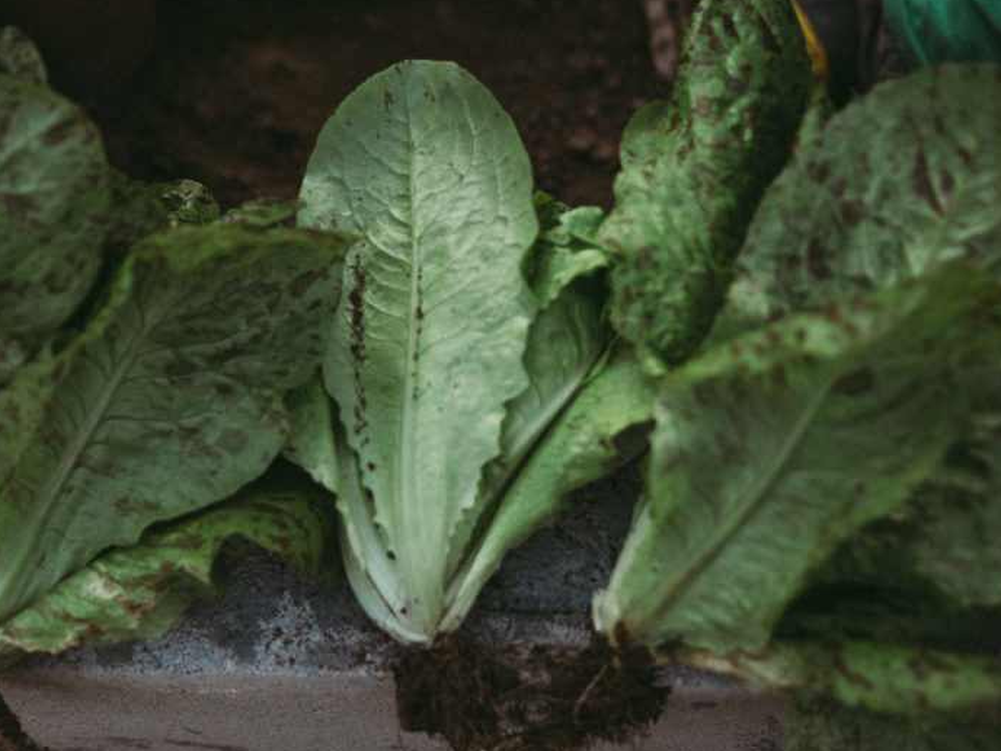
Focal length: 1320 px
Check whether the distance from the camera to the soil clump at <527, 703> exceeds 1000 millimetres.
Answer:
No.
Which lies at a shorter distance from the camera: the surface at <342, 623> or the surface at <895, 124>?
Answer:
The surface at <895, 124>.
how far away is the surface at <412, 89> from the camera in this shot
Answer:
487 millimetres.
